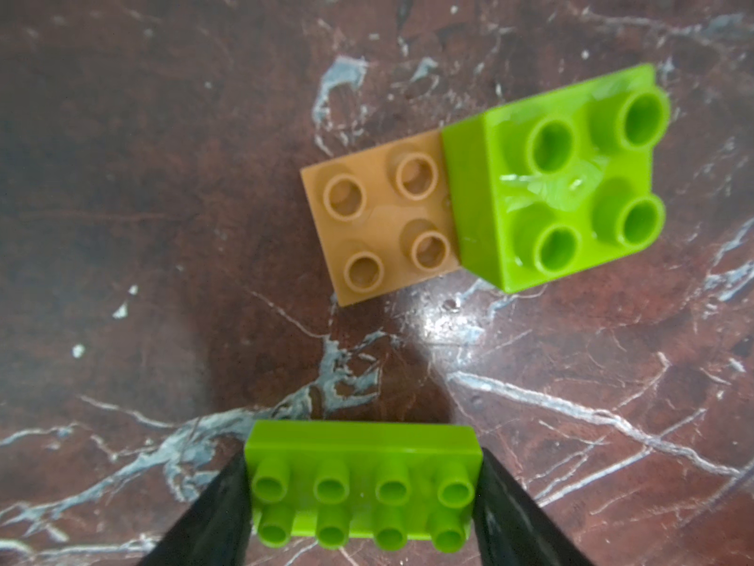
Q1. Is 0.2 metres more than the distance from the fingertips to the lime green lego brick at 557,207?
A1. yes

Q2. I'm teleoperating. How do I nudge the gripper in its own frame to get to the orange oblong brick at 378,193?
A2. 0.004 metres right / 0.072 metres up / 0.010 metres forward

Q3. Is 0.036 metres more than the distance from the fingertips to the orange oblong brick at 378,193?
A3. no

